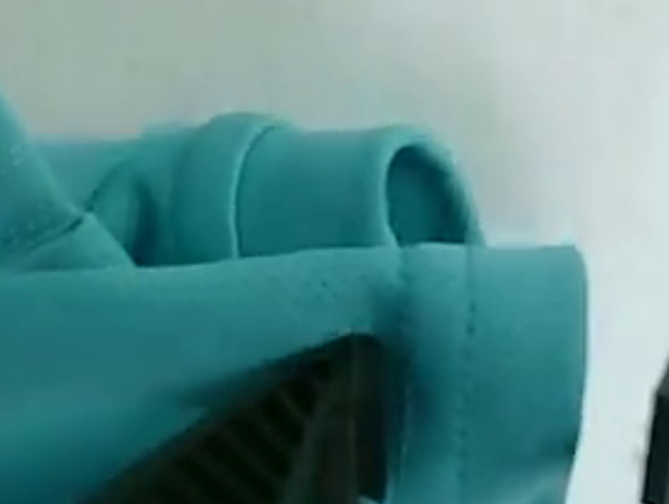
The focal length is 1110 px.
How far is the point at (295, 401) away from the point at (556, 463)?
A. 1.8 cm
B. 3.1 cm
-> B.
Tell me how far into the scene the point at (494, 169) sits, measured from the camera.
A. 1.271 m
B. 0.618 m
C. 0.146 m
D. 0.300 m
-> C.
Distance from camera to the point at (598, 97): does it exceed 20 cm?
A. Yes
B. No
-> B.
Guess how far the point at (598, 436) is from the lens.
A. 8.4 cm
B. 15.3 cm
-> B.
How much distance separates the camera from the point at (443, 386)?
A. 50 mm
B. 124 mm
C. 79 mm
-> B.
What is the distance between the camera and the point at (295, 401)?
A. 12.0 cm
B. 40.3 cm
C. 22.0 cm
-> A.
